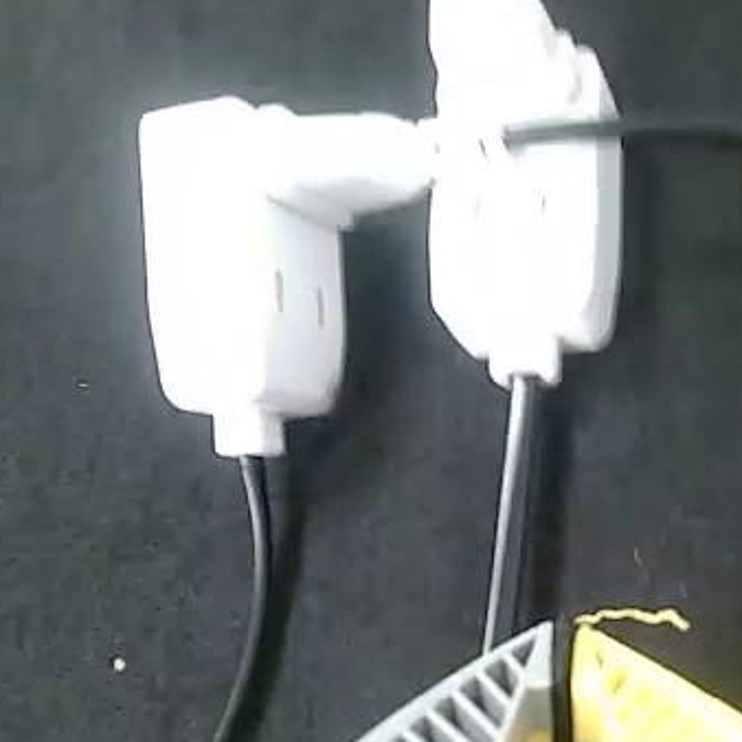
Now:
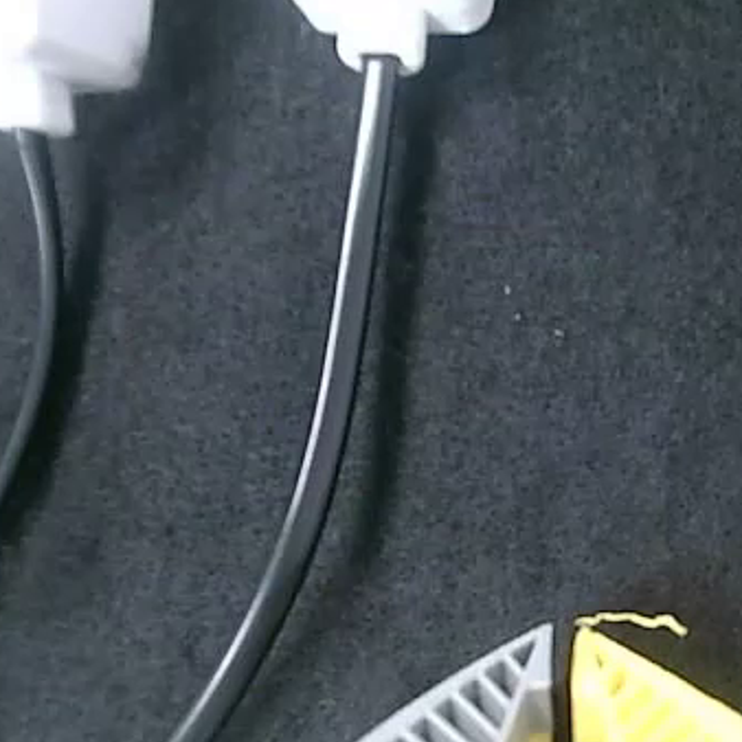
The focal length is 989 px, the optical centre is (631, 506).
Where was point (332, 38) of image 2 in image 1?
[484, 362]
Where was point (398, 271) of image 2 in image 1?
[542, 545]
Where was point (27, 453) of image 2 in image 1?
[237, 718]
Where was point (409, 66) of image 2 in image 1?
[548, 381]
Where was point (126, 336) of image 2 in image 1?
[320, 614]
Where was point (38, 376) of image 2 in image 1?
[249, 652]
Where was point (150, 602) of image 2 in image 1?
out of view
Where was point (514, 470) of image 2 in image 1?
hidden
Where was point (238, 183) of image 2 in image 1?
[411, 482]
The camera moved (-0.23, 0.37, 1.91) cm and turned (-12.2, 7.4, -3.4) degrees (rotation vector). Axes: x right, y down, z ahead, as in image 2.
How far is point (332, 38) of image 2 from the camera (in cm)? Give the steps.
Match in image 1: (484, 362)
Lens distortion: small
Without the rotation = (484, 362) rotated by (12.2, -7.4, 3.4) degrees = (353, 115)
Disparity in y = 115 - 38 = 77 px
Pixels from centre = 115 - 506 = -391 px
Depth = (focal length · move down - pixels from centre · move ahead) / disparity = (989 · 0.37 - (-391) · 1.91) / 77 = (365.93 - (-746.81)) / 77 = 1112.74 / 77 = 14.5 cm
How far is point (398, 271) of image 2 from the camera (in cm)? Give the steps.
Match in image 1: (542, 545)
Lens distortion: small
Without the rotation = (542, 545) rotated by (12.2, -7.4, 3.4) degrees = (412, 322)
Disparity in y = 322 - 271 = 51 px
Pixels from centre = 322 - 506 = -184 px
Depth = (focal length · move down - pixels from centre · move ahead) / disparity = (989 · 0.37 - (-184) · 1.91) / 51 = (365.93 - (-351.44)) / 51 = 717.37 / 51 = 14.1 cm
